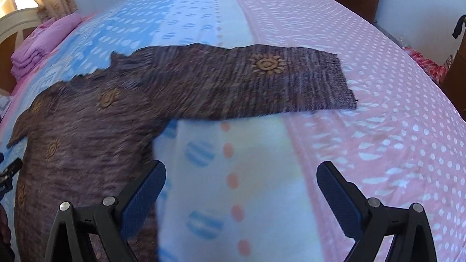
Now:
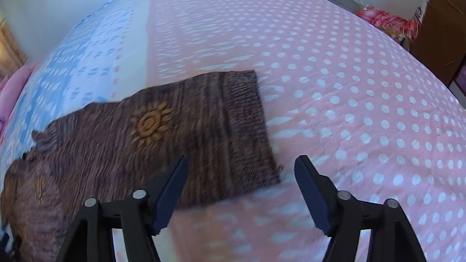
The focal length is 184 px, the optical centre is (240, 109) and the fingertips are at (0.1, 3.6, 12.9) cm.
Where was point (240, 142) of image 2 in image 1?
[334, 84]
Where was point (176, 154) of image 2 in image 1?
[296, 81]
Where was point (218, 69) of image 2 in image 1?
[313, 48]
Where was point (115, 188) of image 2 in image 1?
[236, 96]
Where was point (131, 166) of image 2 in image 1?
[255, 84]
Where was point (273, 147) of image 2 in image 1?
[351, 91]
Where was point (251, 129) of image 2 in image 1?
[339, 80]
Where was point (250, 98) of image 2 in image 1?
[336, 66]
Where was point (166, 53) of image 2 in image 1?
[268, 29]
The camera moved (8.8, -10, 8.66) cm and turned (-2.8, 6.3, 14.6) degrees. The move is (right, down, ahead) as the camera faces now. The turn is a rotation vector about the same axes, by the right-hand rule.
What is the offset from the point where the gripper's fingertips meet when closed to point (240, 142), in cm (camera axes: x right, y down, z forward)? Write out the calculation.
In image 1: (334, 84)
Lens distortion: too large to triangulate
Depth ≈ 14.7 cm
Right of the camera = (x − centre x) × depth / focal length = (240 − 240) × 14.7 / 184 = 0.0 cm
Down from the camera = (y − centre y) × depth / focal length = (142 − 109) × 14.7 / 184 = 2.6 cm
From the fingertips = (right, down, depth) − fingertips = (0.0, 2.6, 14.7) − (0.1, 3.6, 12.9) = (-0.1, -1.0, 1.8) cm
Between the fingers? no
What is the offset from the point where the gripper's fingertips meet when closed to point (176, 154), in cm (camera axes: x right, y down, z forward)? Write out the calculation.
In image 1: (296, 81)
Lens distortion: small
Without the rotation = (296, 81) rotated by (2.8, -6.3, -14.6) degrees = (265, 62)
Shift in y = 62 − 154 = -92 px
Pixels from centre = 62 − 109 = -47 px
Depth = (focal length × move down − pixels from centre × move ahead) / shift = (184 × (-10) − (-47) × 8.66) / (-92) = (-1840 − (-407.02)) / (-92) = -1432.98 / (-92) = 15.6 cm
Right of the camera ≈ -5.7 cm
Down from the camera ≈ 4.1 cm
From the fingertips = (right, down, depth) − fingertips = (-5.7, 4.1, 15.6) − (0.1, 3.6, 12.9) = (-5.8, 0.5, 2.7) cm
Between the fingers? no
